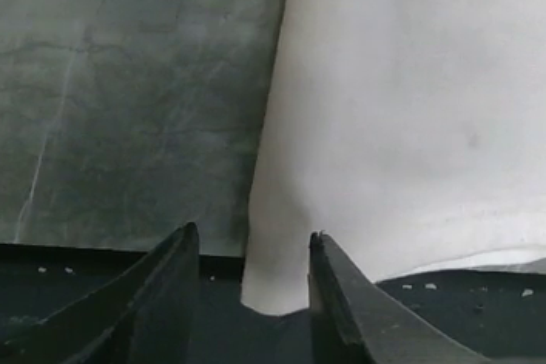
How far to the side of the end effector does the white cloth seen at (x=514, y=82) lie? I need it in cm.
Something like 7.2 cm right.

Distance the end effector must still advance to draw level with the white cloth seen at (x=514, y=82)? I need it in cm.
Close to 4.7 cm.

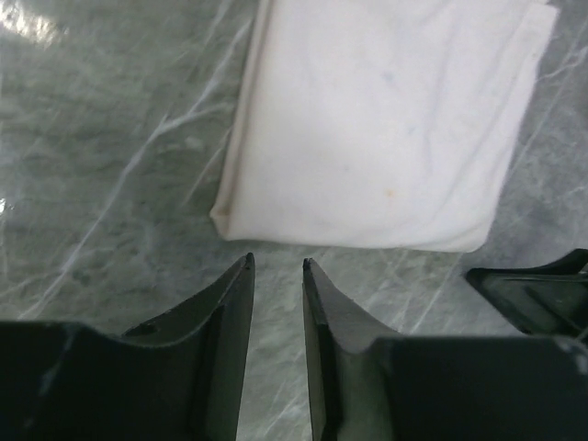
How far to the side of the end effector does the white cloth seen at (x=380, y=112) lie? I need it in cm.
Something like 5.7 cm right.

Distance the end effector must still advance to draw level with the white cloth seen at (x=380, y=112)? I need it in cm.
Close to 10.4 cm.

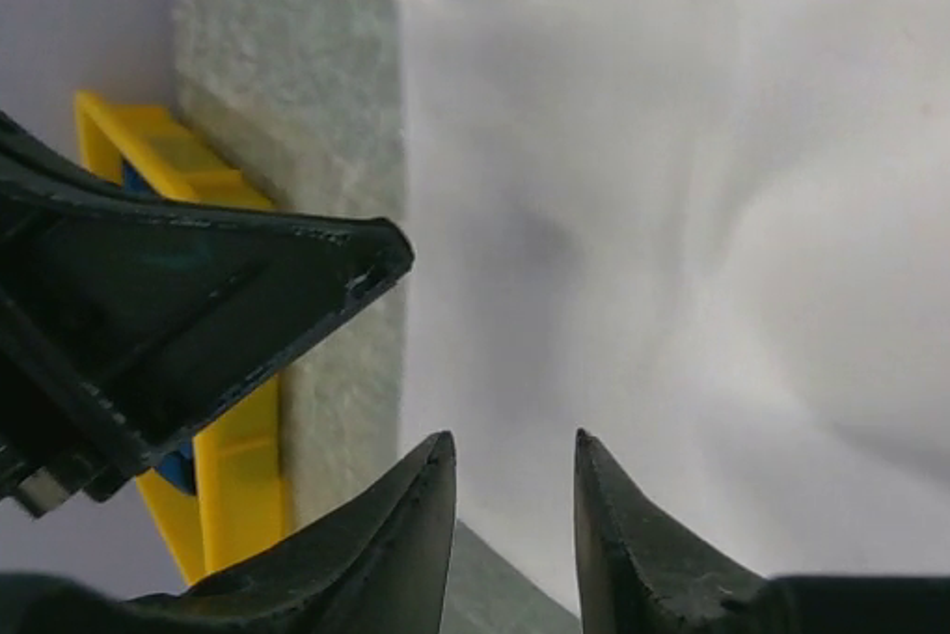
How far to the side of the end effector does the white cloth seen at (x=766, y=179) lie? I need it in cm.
Something like 6.7 cm right.

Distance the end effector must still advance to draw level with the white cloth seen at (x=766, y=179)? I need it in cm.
Close to 8.4 cm.

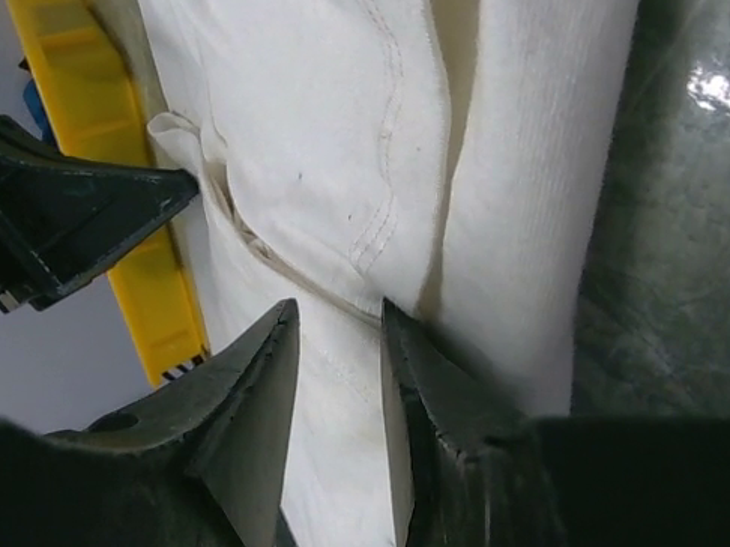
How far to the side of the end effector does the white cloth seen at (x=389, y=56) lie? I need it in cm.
Something like 1.1 cm right.

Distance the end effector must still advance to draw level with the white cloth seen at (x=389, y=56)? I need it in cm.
Close to 1.3 cm.

